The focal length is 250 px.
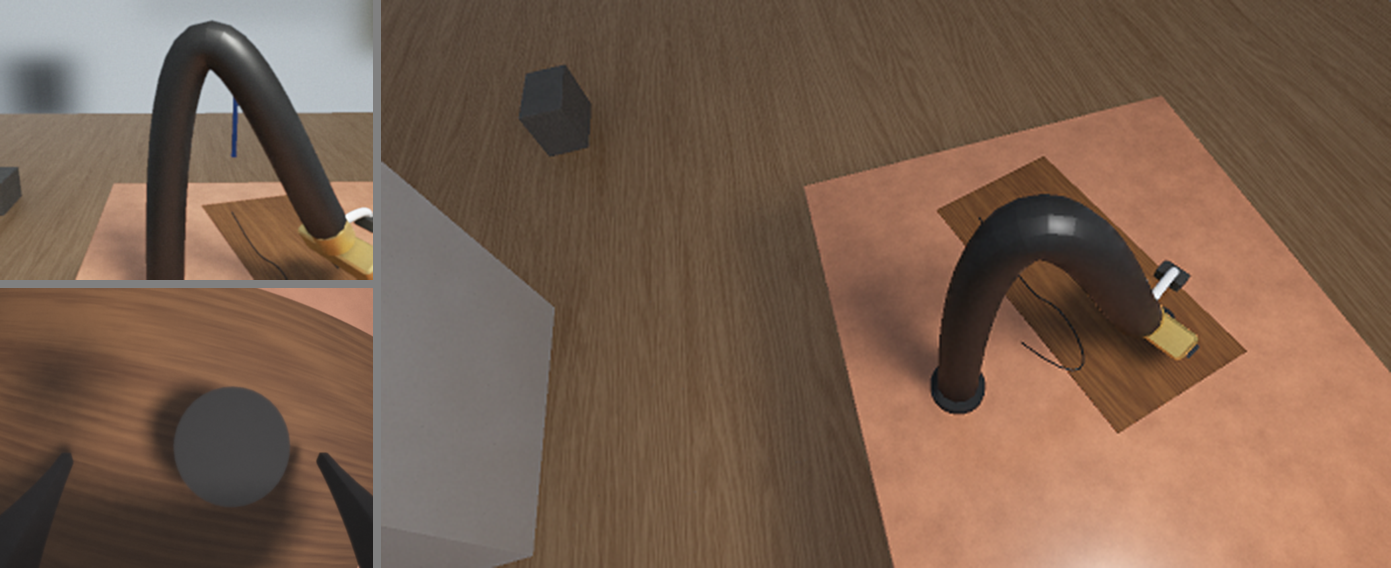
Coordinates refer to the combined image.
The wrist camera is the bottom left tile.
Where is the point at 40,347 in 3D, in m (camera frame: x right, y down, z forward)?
(-0.078, -0.044, 0.114)

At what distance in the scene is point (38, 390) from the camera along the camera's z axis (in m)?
0.113

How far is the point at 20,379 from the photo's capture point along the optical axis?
112 mm

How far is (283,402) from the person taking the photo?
4.69 inches

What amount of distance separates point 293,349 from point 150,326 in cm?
7.5

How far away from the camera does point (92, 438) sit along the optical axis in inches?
4.45

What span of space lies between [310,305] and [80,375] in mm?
136

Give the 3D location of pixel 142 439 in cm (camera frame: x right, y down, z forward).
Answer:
(-2.0, 0.5, 11.4)

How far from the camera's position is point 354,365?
123 millimetres

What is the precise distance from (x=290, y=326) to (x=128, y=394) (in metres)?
0.094

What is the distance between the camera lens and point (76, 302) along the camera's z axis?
4.57 inches

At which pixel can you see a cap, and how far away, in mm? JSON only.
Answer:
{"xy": [231, 446], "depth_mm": 87}

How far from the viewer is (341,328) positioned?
12.4cm

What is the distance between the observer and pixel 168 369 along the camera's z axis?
11.7 cm

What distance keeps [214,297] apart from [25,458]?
0.426ft
